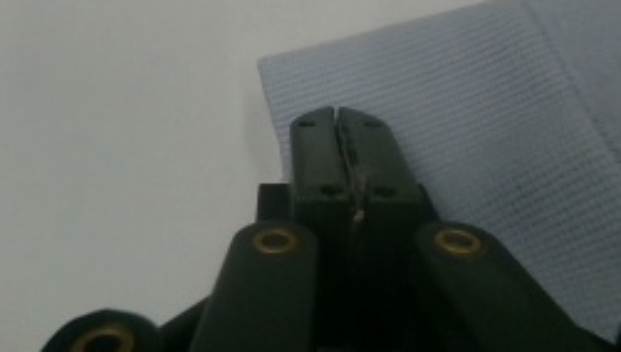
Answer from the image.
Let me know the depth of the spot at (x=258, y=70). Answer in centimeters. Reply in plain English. The depth is 13 cm.
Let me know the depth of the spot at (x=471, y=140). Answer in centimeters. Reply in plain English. The depth is 10 cm.
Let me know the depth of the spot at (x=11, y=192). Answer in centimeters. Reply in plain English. The depth is 13 cm.
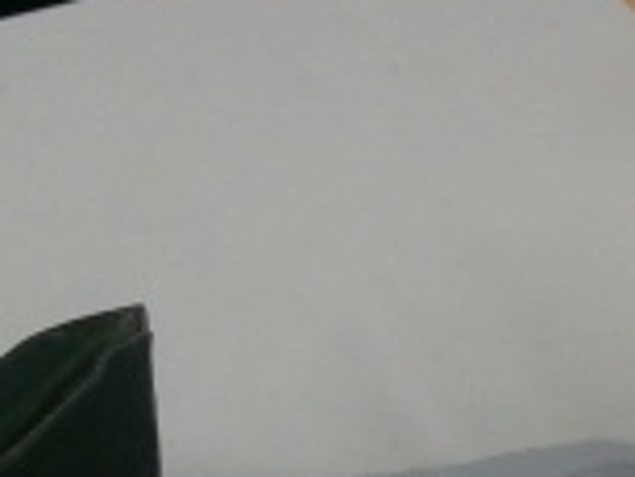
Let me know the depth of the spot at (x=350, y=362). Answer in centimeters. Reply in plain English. The depth is 25 cm.
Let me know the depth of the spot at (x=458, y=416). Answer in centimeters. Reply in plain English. The depth is 23 cm.
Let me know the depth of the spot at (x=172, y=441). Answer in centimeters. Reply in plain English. The depth is 24 cm.
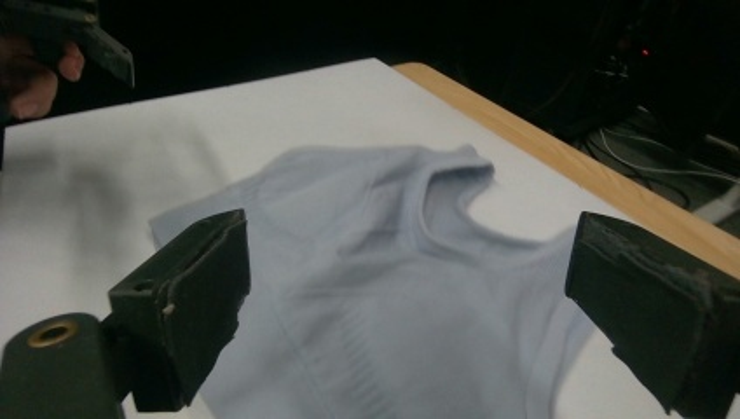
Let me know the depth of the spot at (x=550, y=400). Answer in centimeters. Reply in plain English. The depth is 23 cm.
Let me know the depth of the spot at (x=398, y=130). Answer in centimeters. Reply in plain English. The depth is 47 cm.
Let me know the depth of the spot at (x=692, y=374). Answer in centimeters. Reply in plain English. The depth is 6 cm.
